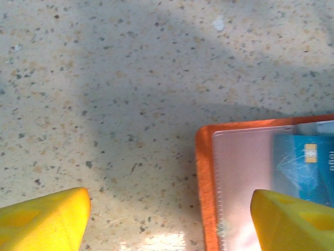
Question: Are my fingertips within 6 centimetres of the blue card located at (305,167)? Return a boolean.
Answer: false

